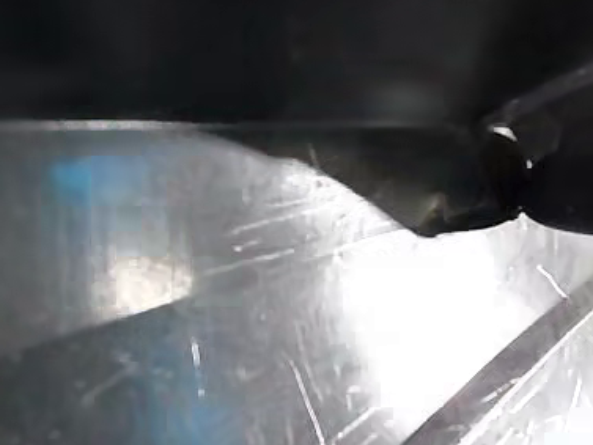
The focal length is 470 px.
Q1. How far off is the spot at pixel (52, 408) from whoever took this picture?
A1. 8.1 cm from the camera.

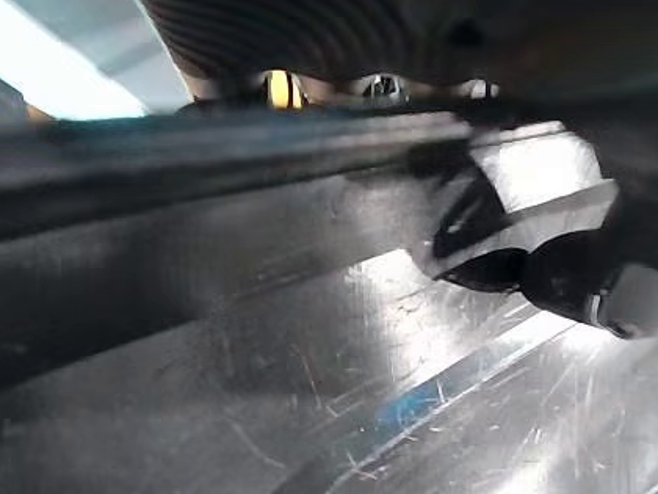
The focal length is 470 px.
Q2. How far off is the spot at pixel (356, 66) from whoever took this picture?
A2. 7.9 cm from the camera.

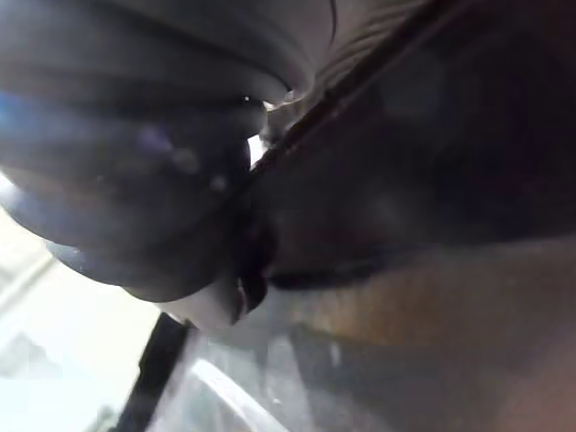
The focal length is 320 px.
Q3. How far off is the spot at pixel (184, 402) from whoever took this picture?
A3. 13.8 cm from the camera.

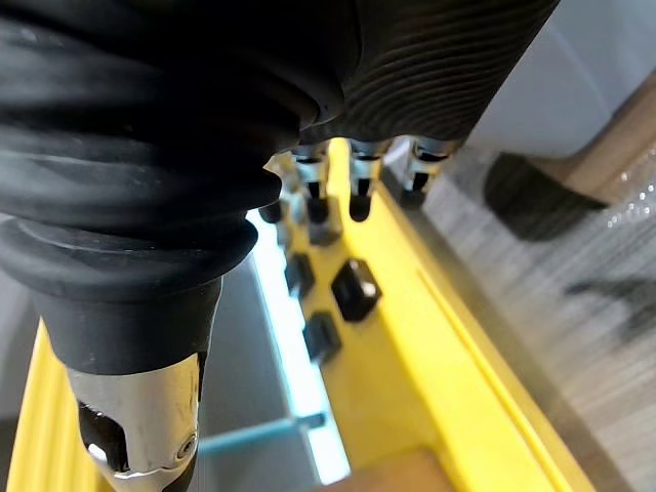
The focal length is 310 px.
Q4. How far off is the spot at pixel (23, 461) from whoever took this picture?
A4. 22.4 cm from the camera.

